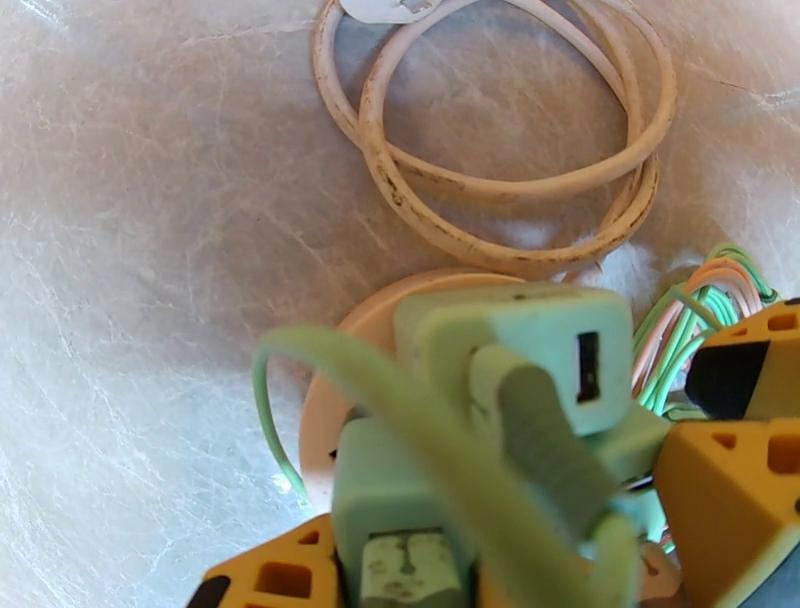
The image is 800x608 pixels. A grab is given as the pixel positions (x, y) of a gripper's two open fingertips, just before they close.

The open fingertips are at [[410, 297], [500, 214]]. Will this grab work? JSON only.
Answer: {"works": false, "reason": "blocked"}

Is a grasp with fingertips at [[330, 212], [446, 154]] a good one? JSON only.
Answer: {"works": true}

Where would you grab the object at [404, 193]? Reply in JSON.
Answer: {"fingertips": [[346, 209], [434, 157]]}

